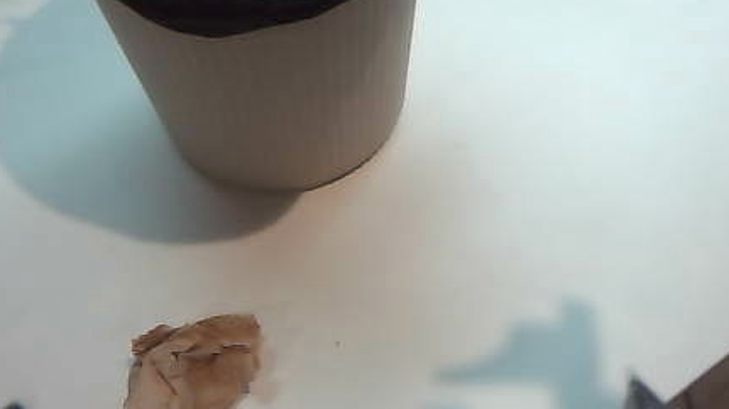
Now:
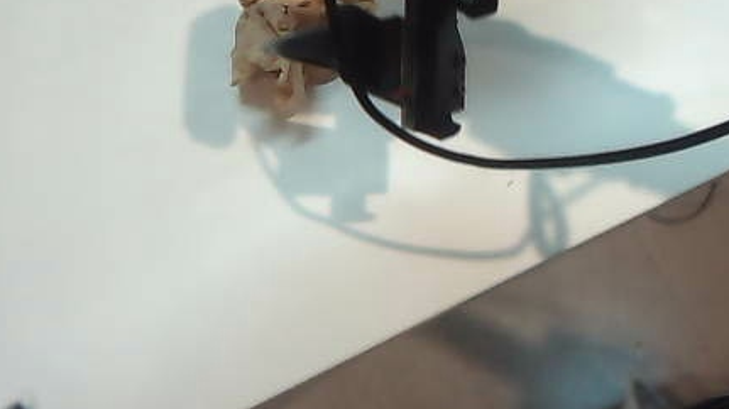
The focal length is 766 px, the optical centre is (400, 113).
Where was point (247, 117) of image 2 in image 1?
out of view
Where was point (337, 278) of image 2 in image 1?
out of view
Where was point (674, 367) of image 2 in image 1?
out of view
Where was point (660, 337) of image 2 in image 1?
out of view
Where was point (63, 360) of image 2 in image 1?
out of view
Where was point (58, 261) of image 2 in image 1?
out of view
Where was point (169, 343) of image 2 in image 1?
out of view
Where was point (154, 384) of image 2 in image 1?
out of view
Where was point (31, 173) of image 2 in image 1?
out of view
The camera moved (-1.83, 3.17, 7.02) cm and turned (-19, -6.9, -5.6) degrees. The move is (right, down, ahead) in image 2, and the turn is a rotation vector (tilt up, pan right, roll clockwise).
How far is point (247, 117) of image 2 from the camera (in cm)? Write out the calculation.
Match in image 1: out of view, so can't triangulate
Depth by eye: about 43.9 cm
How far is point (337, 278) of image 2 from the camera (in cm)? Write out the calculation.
Match in image 1: out of view, so can't triangulate
Depth by eye: about 40.8 cm
